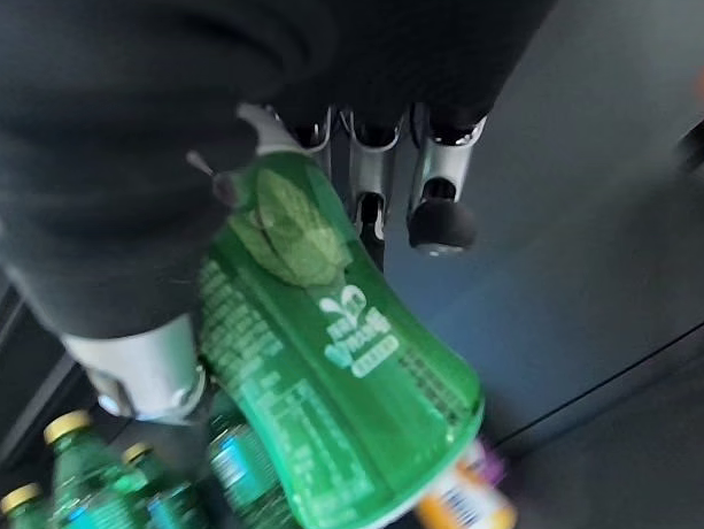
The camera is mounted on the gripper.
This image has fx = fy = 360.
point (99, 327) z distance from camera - 0.06 m.
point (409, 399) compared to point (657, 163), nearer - Point (409, 399).
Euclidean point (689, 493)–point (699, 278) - 0.12 m.
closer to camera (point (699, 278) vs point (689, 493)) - Point (689, 493).
